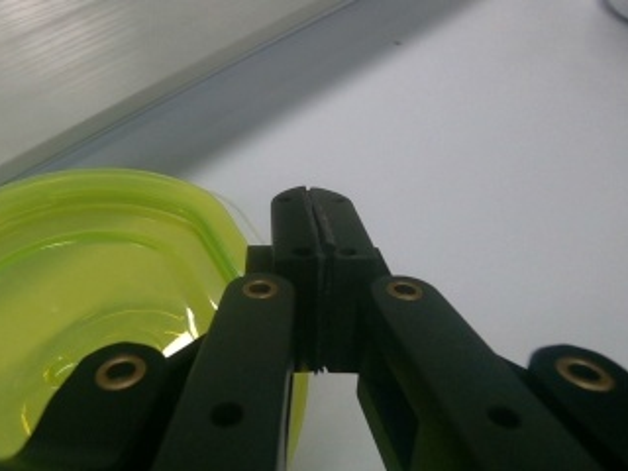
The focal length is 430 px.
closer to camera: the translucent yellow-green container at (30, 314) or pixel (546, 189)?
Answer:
Pretty sure it's the translucent yellow-green container at (30, 314).
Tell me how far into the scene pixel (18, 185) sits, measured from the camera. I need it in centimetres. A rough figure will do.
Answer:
16 centimetres.
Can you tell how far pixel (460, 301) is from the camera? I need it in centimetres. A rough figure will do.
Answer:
I'd say 18 centimetres.
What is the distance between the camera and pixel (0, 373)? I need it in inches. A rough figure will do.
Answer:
It's 5 inches away.
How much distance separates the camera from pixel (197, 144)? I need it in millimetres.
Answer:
About 198 millimetres from the camera.
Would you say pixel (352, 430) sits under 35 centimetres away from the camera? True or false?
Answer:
true
